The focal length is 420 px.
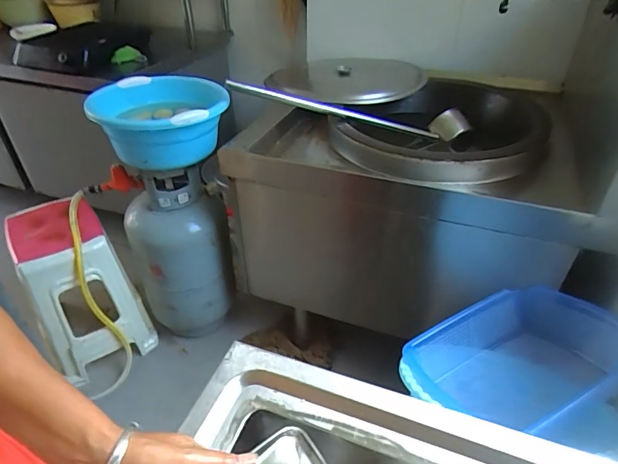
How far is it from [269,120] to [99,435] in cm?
98.5

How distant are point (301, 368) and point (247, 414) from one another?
0.273 ft

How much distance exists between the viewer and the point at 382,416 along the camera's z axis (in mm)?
487

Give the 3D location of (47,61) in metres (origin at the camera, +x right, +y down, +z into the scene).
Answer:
(-0.857, -0.559, 1.372)

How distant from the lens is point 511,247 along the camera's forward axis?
0.894 meters

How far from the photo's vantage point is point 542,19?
3.777 ft

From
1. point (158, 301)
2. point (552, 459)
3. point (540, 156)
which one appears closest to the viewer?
point (552, 459)

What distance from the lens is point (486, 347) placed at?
0.922m

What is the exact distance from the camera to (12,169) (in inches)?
71.31

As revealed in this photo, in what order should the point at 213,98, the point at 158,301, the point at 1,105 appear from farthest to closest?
the point at 1,105, the point at 158,301, the point at 213,98

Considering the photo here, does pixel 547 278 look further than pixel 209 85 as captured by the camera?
No

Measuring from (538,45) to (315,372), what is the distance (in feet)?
4.124

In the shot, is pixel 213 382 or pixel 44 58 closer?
pixel 213 382

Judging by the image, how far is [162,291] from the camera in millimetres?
1276

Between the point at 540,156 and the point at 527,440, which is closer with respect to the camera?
the point at 527,440

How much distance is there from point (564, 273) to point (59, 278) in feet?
4.127

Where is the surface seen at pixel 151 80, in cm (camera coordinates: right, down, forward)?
(-44.0, -42.3, 117.3)

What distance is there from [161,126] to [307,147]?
0.385 metres

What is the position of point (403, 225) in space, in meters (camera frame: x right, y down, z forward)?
(0.221, -0.016, 0.984)

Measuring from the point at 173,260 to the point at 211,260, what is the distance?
111mm

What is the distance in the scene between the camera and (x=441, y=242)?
96.4cm

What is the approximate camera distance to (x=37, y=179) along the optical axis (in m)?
1.808

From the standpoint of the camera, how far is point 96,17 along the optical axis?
1.827m
